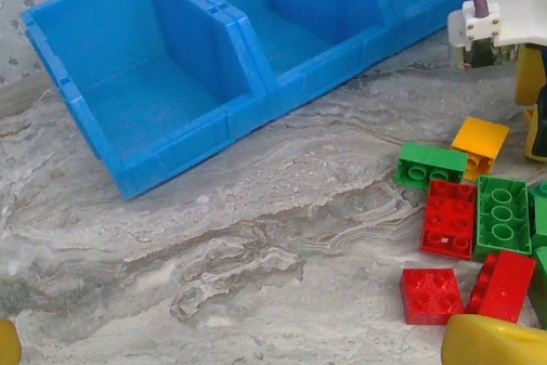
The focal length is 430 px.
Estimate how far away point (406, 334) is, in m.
0.276
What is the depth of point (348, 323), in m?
0.288
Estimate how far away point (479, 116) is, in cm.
38.5
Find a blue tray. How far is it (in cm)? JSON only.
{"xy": [189, 49], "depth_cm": 46.9}
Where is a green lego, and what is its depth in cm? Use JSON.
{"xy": [425, 163], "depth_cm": 32.4}
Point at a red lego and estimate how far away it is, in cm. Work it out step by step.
Location: (431, 300)
Edges: (431, 269), (431, 324)
Span in pixels = 324 - 269 = 55 px
Actual span ~ 3.5 cm
Depth = focal length * actual span / span in pixels = 430 * 3.5 / 55 = 27.4 cm
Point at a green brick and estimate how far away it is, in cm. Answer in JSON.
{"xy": [545, 292], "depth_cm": 25.6}
